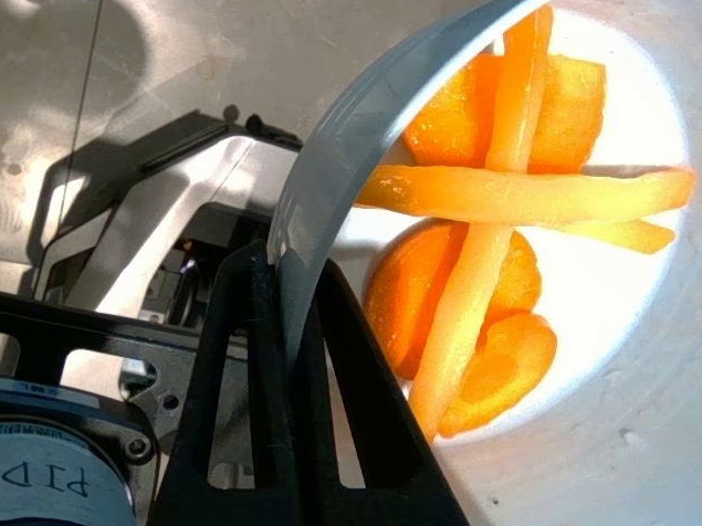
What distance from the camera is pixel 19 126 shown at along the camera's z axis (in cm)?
97.9

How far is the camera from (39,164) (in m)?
1.01

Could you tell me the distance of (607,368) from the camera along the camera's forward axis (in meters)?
0.23

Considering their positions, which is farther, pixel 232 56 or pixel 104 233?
pixel 232 56

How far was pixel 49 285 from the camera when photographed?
0.95m

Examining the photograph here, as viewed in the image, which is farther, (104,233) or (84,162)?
(84,162)

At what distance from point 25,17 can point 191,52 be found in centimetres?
23.7

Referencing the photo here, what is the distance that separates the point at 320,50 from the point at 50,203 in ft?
1.54

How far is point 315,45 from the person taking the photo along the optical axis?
1112mm

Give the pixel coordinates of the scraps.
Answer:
(504, 228)

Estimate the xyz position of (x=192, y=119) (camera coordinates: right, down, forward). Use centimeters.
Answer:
(-24.1, -21.7, 107.7)

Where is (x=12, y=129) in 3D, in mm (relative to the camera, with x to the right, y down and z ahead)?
(-486, -194, 977)

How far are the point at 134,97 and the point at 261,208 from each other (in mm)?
303

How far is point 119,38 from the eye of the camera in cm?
99.9

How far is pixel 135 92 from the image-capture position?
1031 mm

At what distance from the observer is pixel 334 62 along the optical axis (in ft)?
3.71

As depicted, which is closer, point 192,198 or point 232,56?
point 192,198

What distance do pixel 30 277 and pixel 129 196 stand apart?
12.79 inches
